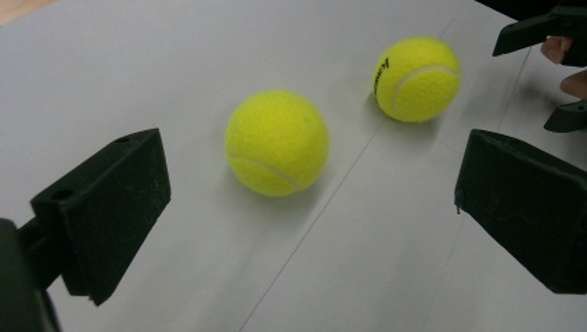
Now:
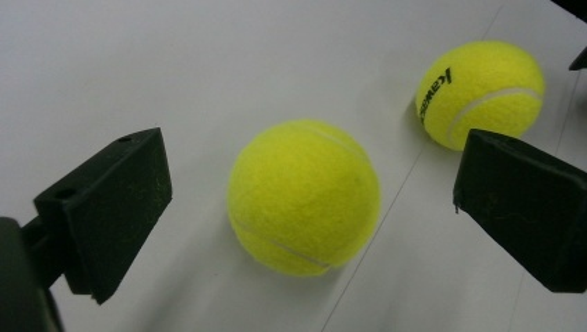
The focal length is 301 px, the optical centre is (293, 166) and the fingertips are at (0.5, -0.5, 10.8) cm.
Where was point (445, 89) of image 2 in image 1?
[385, 72]
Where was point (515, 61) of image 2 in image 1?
[431, 47]
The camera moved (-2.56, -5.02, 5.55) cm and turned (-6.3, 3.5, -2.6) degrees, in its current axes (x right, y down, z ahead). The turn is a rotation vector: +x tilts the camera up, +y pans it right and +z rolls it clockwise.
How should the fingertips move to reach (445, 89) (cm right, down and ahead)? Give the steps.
Same point in image 1: (385, 72)
Lens distortion: small
Corrected for the turn = (385, 72) rotated by (6.3, -3.5, 2.6) degrees = (374, 40)
Shift in x = 374 - 445 = -71 px
Pixels from centre = 374 - 293 = 81 px
Depth = (focal length × move right - pixels from centre × move ahead) / shift = (301 × (-2.56) - 81 × 5.55) / (-71) = (-770.56 - 449.55) / (-71) = -1220.11 / (-71) = 17.2 cm
Right of the camera = (x - centre x) × depth / focal length = (445 - 293) × 17.2 / 301 = 8.7 cm
Down from the camera = (y - centre y) × depth / focal length = (89 - 166) × 17.2 / 301 = -4.4 cm
From the fingertips = (right, down, depth) - fingertips = (8.7, -4.4, 17.2) - (0.5, -0.5, 10.8) = (8.2, -3.9, 6.4) cm
Would the fingertips close on that exact spot? no
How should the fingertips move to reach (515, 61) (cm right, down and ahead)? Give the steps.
Same point in image 1: (431, 47)
Lens distortion: small
Corrected for the turn = (431, 47) rotated by (6.3, -3.5, 2.6) degrees = (422, 17)
Shift in x = 422 - 515 = -93 px
Pixels from centre = 422 - 293 = 129 px
Depth = (focal length × move right - pixels from centre × move ahead) / shift = (301 × (-2.56) - 129 × 5.55) / (-93) = (-770.56 - 715.95) / (-93) = -1486.51 / (-93) = 16.0 cm
Right of the camera ≈ 12.0 cm
Down from the camera ≈ -5.6 cm
From the fingertips = (right, down, depth) - fingertips = (12.0, -5.6, 16.0) - (0.5, -0.5, 10.8) = (11.5, -5.1, 5.2) cm
Would the fingertips close on that exact spot? no
